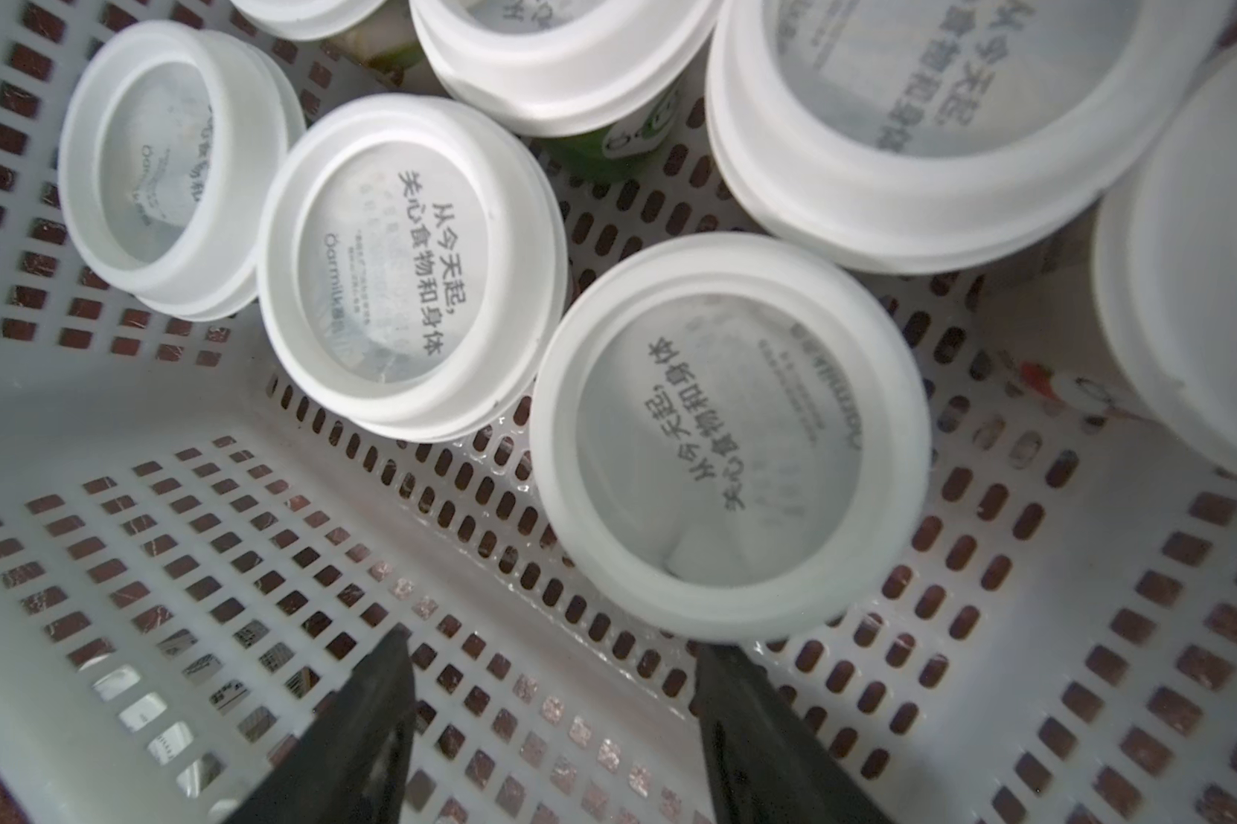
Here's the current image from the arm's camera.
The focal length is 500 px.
Input: To drag the white lid at pixel column 734, row 417 away from the yogurt cup at pixel column 416, row 247, should I pull it leftward in the picture?
a) yes
b) no
Output: b
Input: From the camera's view, is it untrue that the yogurt cup at pixel column 416, row 247 is not to the right of the white lid at pixel column 734, row 417?
a) yes
b) no
Output: b
Input: If you slide a sheet of paper down over the printed photo from its top edge, which of the yogurt cup at pixel column 416, row 247 or the white lid at pixel column 734, row 417 gets hidden first?
a) the white lid
b) the yogurt cup
Output: b
